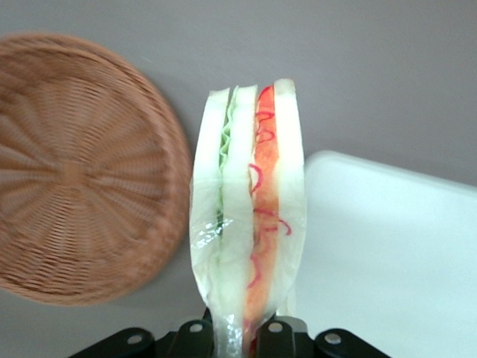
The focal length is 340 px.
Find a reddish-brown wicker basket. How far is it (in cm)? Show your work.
Location: (66, 178)
Endpoints: (88, 42), (88, 304)
Size in the image = 304 - 42 = 262 px
Actual size ~ 28.2 cm
Distance = focal length * actual size / size in the image = 340 * 28.2 / 262 = 36.6 cm
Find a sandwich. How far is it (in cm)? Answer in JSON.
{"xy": [249, 229], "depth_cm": 12.8}
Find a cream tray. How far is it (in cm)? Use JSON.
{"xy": [429, 258], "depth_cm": 42.9}
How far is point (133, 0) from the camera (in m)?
0.39
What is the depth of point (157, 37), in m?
0.39
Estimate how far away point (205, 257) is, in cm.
12.6
